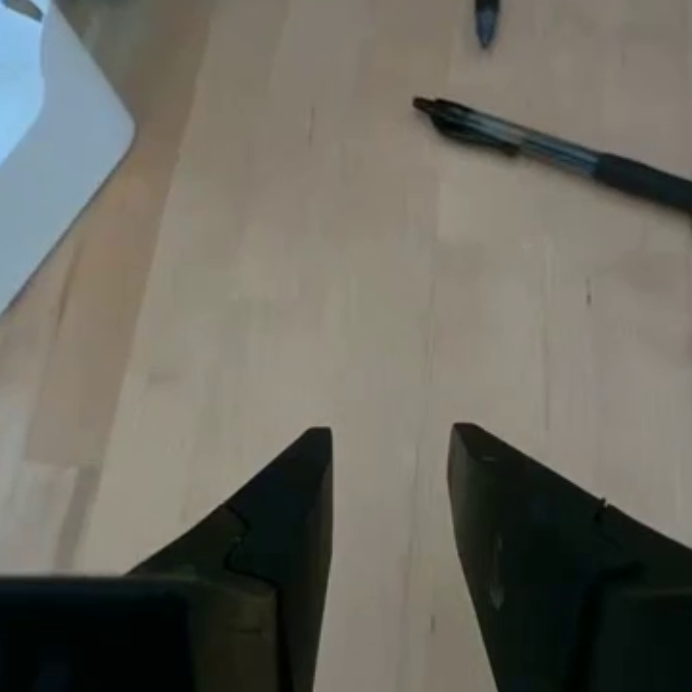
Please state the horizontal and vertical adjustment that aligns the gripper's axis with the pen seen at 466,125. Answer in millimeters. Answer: 53 mm right and 56 mm up
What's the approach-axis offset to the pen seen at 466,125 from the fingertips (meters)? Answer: about 0.194 m
